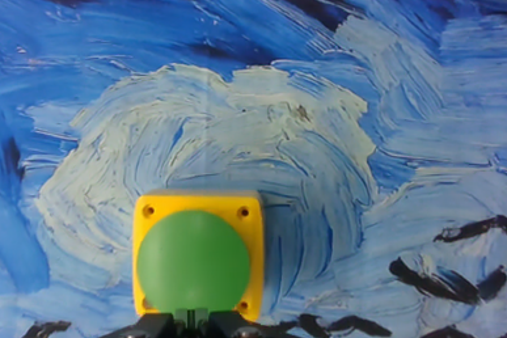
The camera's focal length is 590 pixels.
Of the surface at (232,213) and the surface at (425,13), the surface at (425,13) is lower.
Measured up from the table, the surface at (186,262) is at 86 mm.
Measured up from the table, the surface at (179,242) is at 85 mm.
